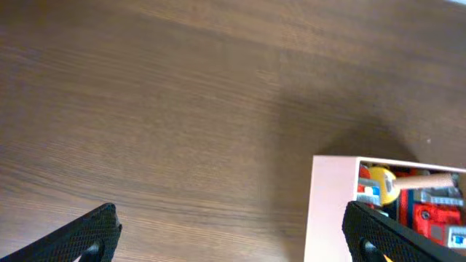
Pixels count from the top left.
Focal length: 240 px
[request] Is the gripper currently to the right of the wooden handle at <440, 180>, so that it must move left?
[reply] No
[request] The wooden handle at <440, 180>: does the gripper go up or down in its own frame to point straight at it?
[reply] Down
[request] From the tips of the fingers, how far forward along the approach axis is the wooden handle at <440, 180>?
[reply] 15cm
